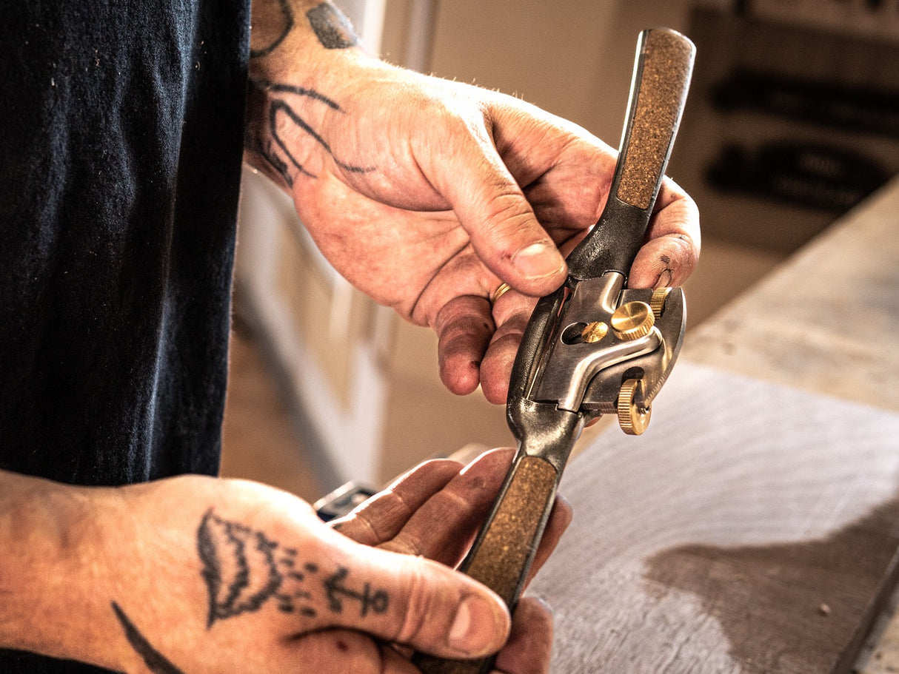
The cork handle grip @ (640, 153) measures 16mm across.
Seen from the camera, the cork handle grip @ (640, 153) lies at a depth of 467mm.
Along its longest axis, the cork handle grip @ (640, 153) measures 85mm.
